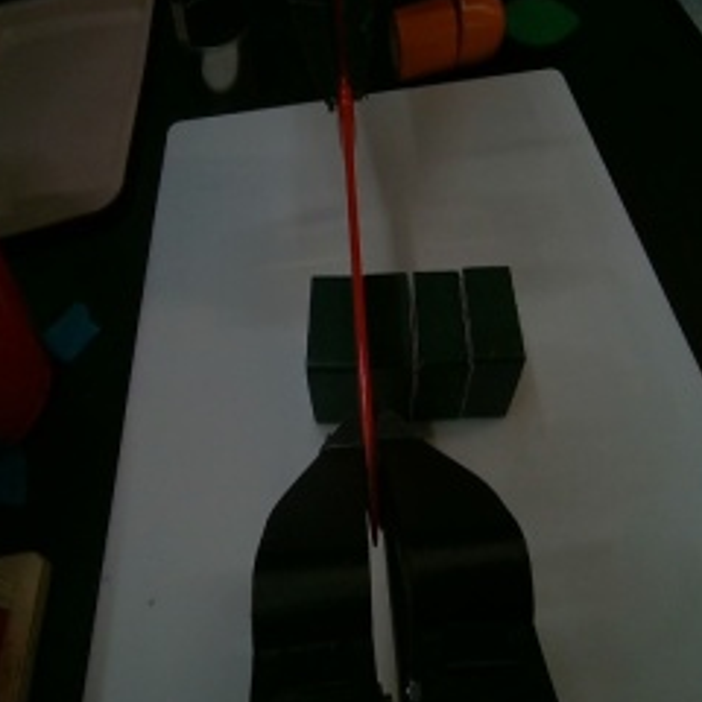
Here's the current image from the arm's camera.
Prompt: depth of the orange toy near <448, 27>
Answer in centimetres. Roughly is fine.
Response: 30 centimetres.

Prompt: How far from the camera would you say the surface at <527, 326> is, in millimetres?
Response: 214 millimetres.

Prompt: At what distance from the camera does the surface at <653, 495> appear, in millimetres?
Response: 171 millimetres.

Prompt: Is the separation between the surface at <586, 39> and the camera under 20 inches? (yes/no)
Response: Yes.

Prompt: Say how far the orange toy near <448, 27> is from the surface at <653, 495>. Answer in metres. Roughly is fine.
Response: 0.25 metres.

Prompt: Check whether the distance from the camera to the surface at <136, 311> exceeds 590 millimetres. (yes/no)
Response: No.

